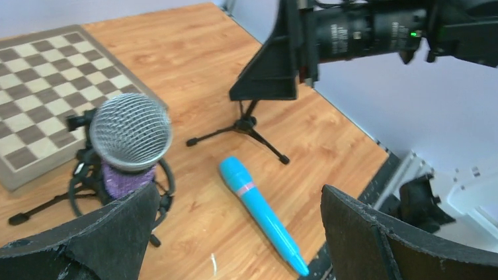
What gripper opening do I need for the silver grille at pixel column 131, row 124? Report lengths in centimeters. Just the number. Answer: 5.0
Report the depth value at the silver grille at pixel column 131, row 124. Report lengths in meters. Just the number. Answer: 0.184
